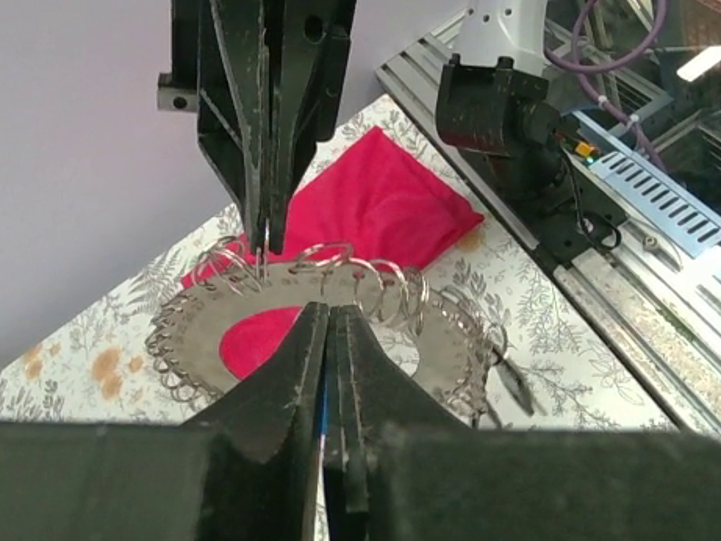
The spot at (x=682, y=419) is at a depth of 430mm.
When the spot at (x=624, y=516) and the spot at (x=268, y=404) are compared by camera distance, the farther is the spot at (x=268, y=404).
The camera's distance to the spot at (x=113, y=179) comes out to 777mm.
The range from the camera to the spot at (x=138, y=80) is 708mm.
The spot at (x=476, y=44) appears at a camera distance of 479mm.
